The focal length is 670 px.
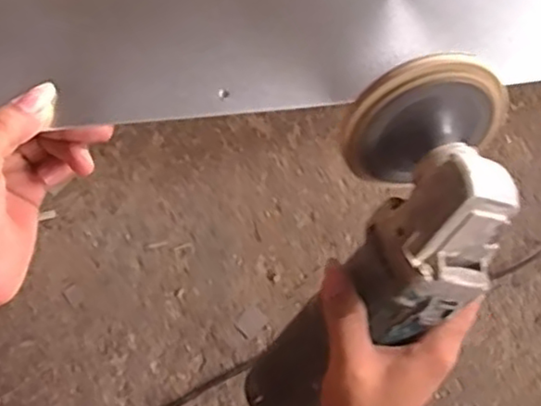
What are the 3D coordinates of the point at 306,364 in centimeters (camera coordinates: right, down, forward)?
(2.5, 11.1, 45.7)

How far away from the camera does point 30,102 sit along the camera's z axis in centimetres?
37.1

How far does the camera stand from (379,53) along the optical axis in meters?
0.405

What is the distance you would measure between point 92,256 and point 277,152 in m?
0.251

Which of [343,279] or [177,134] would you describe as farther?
[177,134]

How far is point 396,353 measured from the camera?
0.402 m

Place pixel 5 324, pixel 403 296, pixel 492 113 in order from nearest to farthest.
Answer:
pixel 403 296 < pixel 492 113 < pixel 5 324

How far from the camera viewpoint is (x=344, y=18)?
40.8 cm

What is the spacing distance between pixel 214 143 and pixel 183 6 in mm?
429

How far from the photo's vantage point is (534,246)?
76.7 cm

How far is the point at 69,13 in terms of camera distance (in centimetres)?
39.8

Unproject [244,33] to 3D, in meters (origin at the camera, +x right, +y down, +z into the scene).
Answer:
(-0.016, -0.100, 0.402)

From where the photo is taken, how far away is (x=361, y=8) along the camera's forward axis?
40.8cm

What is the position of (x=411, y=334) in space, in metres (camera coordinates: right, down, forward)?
(0.086, 0.080, 0.404)

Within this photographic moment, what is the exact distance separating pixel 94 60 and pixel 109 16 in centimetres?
3.0

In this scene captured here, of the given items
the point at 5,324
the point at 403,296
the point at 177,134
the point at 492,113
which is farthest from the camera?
the point at 177,134

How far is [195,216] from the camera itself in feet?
2.627

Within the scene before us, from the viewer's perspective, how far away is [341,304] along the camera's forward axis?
1.284 feet

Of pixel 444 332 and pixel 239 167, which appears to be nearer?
pixel 444 332

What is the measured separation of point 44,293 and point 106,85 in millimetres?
452

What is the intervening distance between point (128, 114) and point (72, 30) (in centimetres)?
6.2

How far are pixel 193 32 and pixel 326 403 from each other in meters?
0.237

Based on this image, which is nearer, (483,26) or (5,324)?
(483,26)
